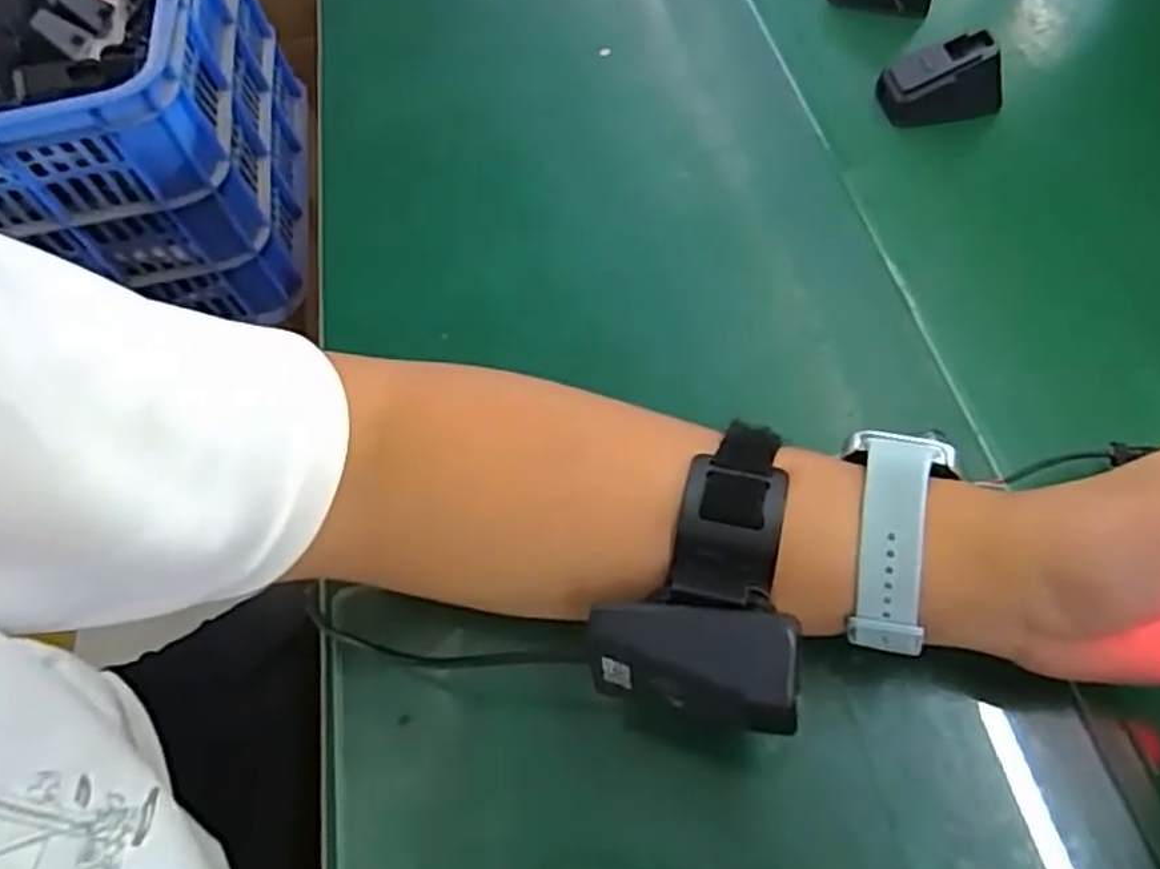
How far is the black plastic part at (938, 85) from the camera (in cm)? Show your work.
Endpoints: (875, 94), (1001, 68)
Physical span ≈ 7.5 cm
Span in pixels = √((1001 - 875)² + (94 - 68)²) = 129 px
Focal length ≈ 830 px
Distance from the camera = focal length × physical span / span in pixels = 830 × 7.5 / 129 = 48.3 cm
